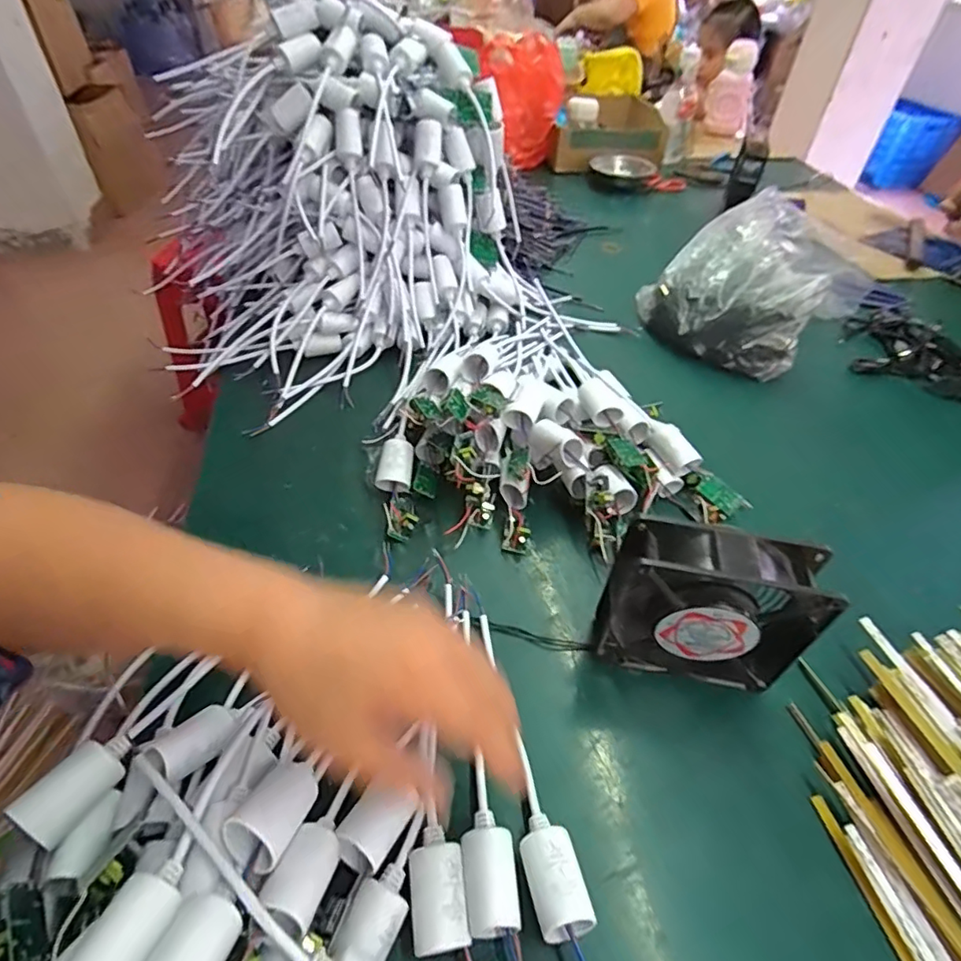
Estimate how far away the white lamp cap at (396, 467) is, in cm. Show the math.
Opposite edges: (399, 435), (390, 492)
Real span: about 5.3 cm
Span in the image = sqrt((399 - 390)^2 + (492 - 435)^2) = 58 px
Focal length: about 540 px
Depth = focal length * real span / span in the image = 540 * 5.3 / 58 = 49.3 cm
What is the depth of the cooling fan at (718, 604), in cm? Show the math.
Opposite edges: (611, 567), (843, 612)
Real span: about 15.4 cm
Span in the image = sqrt((843 - 611)^2 + (612 - 567)^2) = 236 px
Depth = focal length * real span / span in the image = 540 * 15.4 / 236 = 35.2 cm
